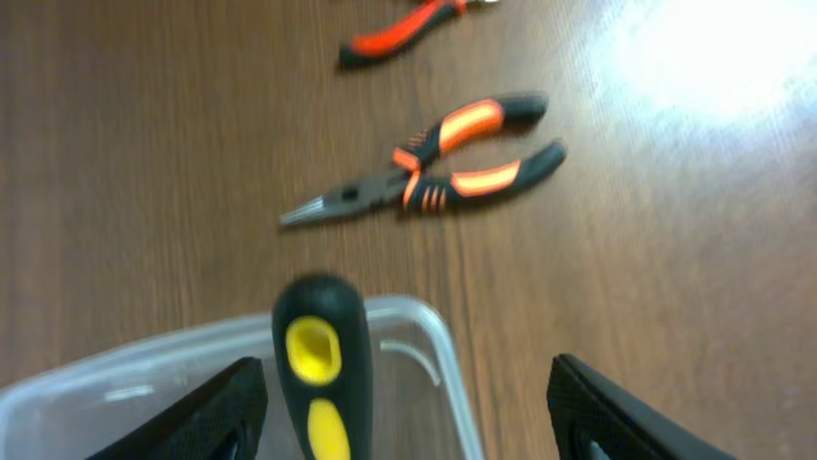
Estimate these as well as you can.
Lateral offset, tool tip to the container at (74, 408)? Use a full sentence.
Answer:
Relative to the jaws, the side-to-side position of the container is 218 millimeters to the left.
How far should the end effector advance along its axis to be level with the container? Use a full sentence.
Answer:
Along the gripper's pointing direction, the container lies ahead of the fingertips by 118 millimeters.
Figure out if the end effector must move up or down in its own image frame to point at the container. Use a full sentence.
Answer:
As shown by the wrist cam, the gripper reaches the container in aim by moving down.
